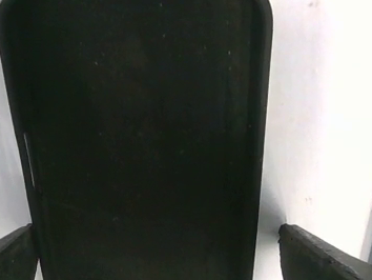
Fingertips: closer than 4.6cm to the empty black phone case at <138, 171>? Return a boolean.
True
